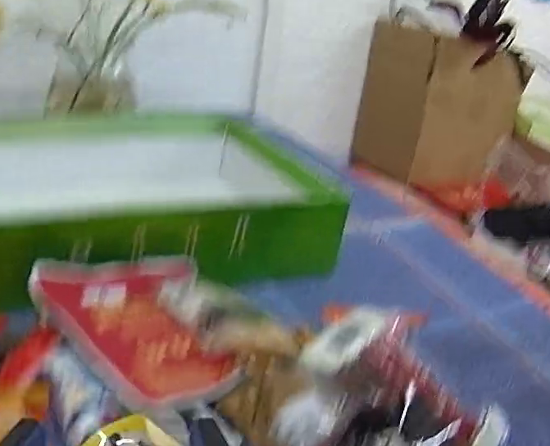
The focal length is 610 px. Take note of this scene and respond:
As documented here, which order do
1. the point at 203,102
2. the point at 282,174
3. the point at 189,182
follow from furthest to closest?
1. the point at 203,102
2. the point at 189,182
3. the point at 282,174

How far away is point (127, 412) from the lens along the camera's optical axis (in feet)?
0.90

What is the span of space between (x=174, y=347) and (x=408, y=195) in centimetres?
69.5

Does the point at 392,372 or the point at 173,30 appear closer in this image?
the point at 392,372

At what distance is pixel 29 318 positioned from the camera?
1.172 ft

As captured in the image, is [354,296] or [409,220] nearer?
[354,296]

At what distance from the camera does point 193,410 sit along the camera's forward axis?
0.939 feet

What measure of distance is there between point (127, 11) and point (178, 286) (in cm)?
43.8

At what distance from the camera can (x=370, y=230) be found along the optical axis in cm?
59.5

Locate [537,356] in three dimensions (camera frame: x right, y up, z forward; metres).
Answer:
(0.211, -0.097, 0.443)

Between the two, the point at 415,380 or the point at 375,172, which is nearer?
the point at 415,380

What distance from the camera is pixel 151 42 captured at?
823 millimetres

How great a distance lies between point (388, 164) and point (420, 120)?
103 mm

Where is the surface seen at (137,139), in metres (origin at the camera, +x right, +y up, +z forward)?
(-0.130, 0.081, 0.573)

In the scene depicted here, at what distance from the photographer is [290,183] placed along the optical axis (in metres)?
0.53

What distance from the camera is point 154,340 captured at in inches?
12.16

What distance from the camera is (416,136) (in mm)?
951

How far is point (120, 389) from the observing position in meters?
0.27

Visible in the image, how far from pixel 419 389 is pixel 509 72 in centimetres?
80.8

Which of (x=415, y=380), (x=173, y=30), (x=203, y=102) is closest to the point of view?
(x=415, y=380)

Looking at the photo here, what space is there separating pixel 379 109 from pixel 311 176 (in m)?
0.56

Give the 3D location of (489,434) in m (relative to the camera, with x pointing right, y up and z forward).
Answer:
(0.121, -0.109, 0.303)

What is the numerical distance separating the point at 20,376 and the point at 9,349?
3.3cm
